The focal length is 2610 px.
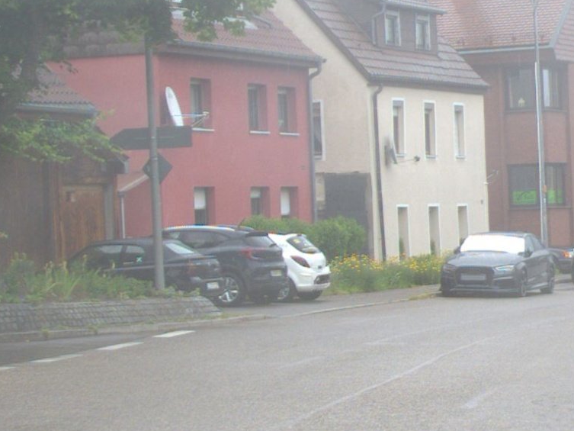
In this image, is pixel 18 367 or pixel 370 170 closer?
pixel 18 367

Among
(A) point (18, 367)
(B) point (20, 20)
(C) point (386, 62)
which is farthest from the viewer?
(C) point (386, 62)

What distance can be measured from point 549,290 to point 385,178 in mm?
9671

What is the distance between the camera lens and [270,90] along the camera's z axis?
6035cm

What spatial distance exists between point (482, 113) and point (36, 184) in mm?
25120

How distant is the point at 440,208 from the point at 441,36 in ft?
17.6

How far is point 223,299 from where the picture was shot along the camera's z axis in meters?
42.5

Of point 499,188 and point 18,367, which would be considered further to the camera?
point 499,188

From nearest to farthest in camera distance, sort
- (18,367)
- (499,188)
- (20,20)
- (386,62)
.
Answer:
(18,367)
(20,20)
(386,62)
(499,188)

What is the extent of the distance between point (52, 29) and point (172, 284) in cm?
467

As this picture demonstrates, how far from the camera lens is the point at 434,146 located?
6956 centimetres

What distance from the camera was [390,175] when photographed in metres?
66.9

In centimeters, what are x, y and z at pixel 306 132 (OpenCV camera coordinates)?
(45, -196, 6216)

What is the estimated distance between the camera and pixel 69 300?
38988 millimetres

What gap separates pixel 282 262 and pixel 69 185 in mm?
4556

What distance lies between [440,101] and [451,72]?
1.16 m

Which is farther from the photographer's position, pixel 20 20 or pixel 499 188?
pixel 499 188

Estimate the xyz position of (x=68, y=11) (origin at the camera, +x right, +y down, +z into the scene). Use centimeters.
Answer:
(-329, -306, 3991)

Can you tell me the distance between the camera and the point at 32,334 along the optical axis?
122 ft

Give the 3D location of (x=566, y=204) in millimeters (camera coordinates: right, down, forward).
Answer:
(7717, -323, 71916)

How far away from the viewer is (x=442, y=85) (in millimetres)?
70228

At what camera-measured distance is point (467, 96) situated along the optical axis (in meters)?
72.0

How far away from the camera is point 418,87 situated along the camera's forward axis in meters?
68.6
